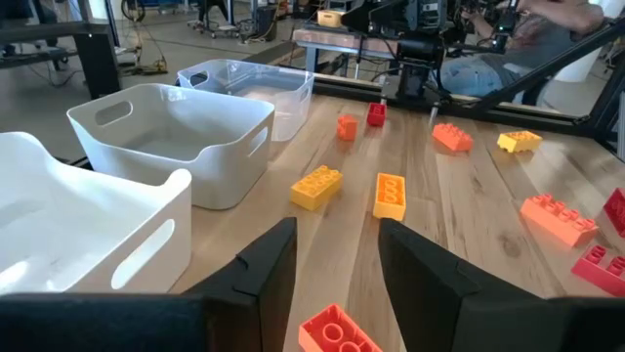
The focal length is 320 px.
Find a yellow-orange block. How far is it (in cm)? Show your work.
Location: (313, 190)
Opposite edges: (307, 175), (326, 201)
Size in the image = √((326 − 307)² + (201 − 175)²) = 32 px
Real size ≈ 3.8 cm
Distance = focal length × real size ÷ size in the image = 320 × 3.8 ÷ 32 = 38.0 cm
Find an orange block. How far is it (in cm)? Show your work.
Location: (573, 229)
Opposite edges: (551, 233), (566, 207)
Size in the image = √((566 − 551)² + (233 − 207)²) = 30 px
Real size ≈ 3.3 cm
Distance = focal length × real size ÷ size in the image = 320 × 3.3 ÷ 30 = 35.2 cm
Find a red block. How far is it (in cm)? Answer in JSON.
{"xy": [600, 270], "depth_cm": 27.9}
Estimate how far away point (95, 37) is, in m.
2.594
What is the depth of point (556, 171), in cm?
47.8
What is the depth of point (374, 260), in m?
0.290
